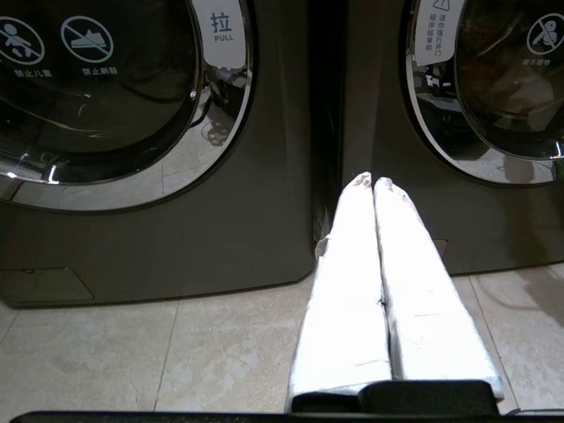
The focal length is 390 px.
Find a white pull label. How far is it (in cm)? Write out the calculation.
Position in the image: (432, 37)
Edge pixels: (416, 28), (456, 35)
Size in pixels = √((456 - 416)² + (35 - 28)²) = 41 px
Actual size ≈ 5.5 cm
Depth = focal length · actual size / size in pixels = 390 · 5.5 / 41 = 52.3 cm
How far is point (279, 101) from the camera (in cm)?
57.0
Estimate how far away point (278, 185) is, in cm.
67.8
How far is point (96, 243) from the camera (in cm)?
69.7
